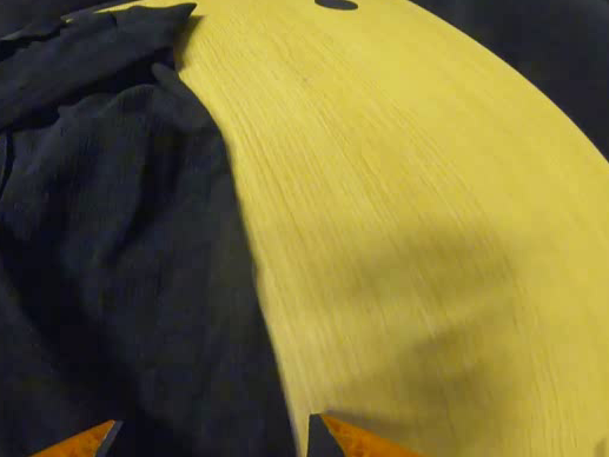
Prompt: Could you figure out which of the spot at pixel (x=17, y=120) and the shirt at (x=93, y=283) is farther away?
Response: The spot at pixel (x=17, y=120).

Prompt: Report the depth value at the spot at pixel (x=177, y=441). Report lengths in centimeters. Round it.
Response: 14 cm.

Prompt: Give me the depth of the spot at pixel (x=211, y=408). Report lengths in centimeters. Round it.
Response: 15 cm.

